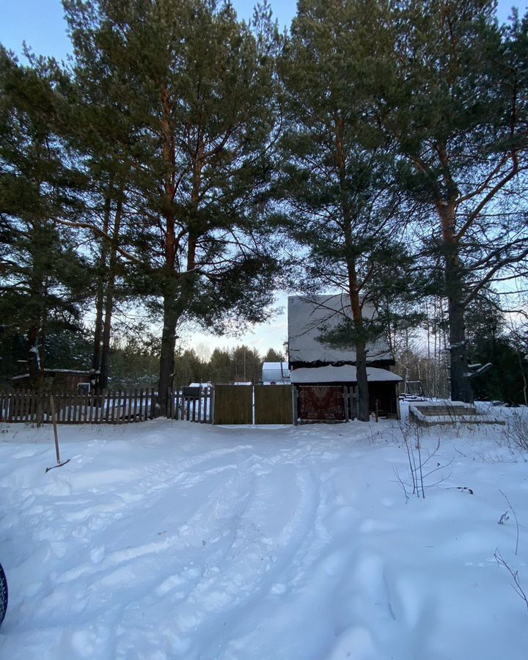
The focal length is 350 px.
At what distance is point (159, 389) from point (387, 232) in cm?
835

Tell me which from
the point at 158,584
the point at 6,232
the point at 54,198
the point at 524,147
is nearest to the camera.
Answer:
the point at 158,584

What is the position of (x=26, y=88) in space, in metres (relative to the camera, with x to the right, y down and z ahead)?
(-5.52, -5.62, 8.19)

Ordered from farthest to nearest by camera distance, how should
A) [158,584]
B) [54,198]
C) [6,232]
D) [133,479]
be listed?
1. [6,232]
2. [54,198]
3. [133,479]
4. [158,584]

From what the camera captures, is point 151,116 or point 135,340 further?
point 135,340

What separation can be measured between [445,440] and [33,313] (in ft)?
36.9

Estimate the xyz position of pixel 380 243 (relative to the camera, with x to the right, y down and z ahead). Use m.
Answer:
(3.15, -2.35, 9.53)

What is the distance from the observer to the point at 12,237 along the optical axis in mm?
12234

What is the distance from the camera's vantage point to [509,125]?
25.8ft

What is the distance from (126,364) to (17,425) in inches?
383

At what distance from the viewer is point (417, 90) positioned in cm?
897

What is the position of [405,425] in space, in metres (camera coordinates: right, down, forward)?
(4.20, 2.83, 10.41)

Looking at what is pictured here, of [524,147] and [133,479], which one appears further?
[524,147]

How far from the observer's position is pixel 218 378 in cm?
5325

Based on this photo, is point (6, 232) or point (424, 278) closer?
point (424, 278)

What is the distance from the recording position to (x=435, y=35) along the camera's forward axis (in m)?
9.77

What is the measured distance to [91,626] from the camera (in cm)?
204

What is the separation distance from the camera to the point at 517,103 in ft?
25.1

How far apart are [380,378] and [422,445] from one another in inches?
338

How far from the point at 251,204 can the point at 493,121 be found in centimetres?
611

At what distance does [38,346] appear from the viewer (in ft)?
53.2

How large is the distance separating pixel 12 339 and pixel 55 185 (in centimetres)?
987

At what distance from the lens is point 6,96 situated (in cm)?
852
